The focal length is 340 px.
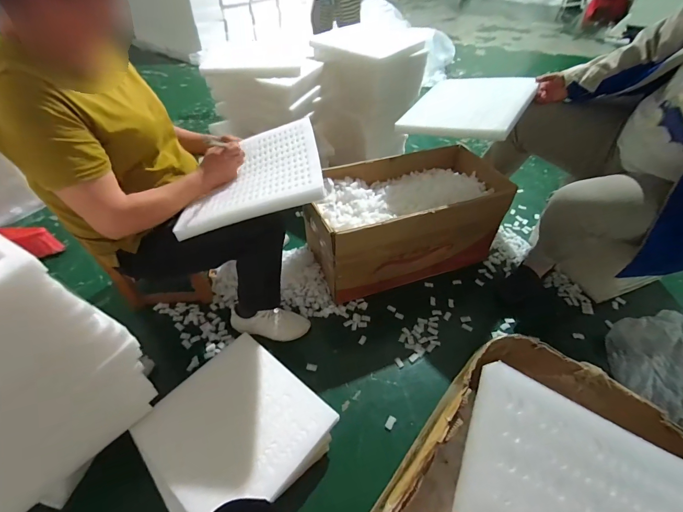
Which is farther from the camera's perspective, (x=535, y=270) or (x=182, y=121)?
(x=182, y=121)

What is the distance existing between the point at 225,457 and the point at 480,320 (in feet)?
3.176

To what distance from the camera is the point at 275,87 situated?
3.732ft

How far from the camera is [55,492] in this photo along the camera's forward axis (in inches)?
26.71

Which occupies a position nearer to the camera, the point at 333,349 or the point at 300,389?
the point at 300,389

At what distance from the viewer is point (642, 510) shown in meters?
0.362

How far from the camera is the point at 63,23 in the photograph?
2.080 feet

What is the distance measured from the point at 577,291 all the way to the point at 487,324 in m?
0.313

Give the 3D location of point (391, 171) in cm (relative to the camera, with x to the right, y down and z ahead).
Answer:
(17.3, -29.4, 118.4)

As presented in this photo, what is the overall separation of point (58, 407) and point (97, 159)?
44.2 centimetres

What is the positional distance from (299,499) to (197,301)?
0.653 meters

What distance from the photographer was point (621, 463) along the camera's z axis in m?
0.377

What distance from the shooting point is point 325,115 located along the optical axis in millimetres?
1409

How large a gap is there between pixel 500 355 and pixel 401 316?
0.466 meters

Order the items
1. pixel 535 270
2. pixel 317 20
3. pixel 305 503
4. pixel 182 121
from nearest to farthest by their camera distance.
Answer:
pixel 305 503 < pixel 535 270 < pixel 317 20 < pixel 182 121

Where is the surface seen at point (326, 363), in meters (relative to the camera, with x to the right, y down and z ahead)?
(-0.043, 0.309, 0.976)

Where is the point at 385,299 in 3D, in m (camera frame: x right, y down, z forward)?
(0.147, 0.142, 1.120)

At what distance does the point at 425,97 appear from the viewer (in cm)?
118.0

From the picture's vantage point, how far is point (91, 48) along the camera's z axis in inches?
27.14

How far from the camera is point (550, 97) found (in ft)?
3.406

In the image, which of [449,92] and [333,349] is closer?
[333,349]

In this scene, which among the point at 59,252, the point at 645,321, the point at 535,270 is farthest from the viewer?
the point at 59,252

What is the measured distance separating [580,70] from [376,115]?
26.53 inches
